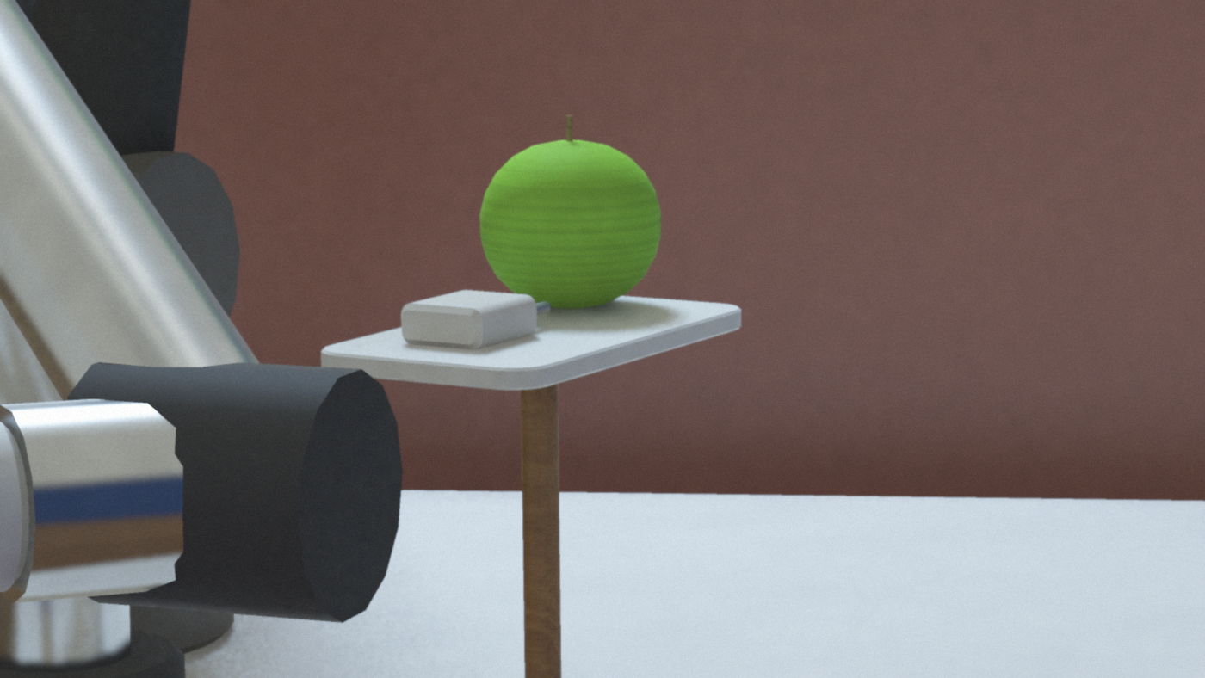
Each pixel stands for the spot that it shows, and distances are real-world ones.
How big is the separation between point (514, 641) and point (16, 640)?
0.264 meters

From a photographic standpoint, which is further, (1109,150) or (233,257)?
(1109,150)

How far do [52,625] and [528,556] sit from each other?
192 millimetres

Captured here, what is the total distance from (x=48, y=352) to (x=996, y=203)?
894mm

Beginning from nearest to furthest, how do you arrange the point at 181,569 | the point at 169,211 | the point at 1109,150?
the point at 181,569
the point at 169,211
the point at 1109,150

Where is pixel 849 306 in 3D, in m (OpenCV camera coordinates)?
(0.139, -0.018, 1.870)

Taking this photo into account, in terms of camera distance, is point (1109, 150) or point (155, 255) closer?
point (155, 255)

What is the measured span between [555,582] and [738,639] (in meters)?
0.228

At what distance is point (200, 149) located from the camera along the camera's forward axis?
1897 millimetres

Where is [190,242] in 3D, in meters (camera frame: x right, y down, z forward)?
(-0.182, -0.043, 1.469)

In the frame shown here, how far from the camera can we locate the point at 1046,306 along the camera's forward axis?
6.096ft

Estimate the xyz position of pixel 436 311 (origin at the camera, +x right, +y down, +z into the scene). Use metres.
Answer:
(-0.061, -0.010, 1.220)

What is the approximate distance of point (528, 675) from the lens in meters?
1.285

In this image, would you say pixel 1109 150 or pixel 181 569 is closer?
pixel 181 569

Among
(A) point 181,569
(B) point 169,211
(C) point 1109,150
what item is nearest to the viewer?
(A) point 181,569

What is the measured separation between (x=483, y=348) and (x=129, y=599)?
233 millimetres

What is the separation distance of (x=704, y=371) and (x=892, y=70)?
20.1 cm

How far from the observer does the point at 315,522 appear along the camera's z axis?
989 millimetres

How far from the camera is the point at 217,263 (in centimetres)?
148.9

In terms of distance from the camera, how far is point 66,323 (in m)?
1.046

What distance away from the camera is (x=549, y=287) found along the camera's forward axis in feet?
4.231

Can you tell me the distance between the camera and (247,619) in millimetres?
1534

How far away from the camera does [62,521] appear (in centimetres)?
97.4
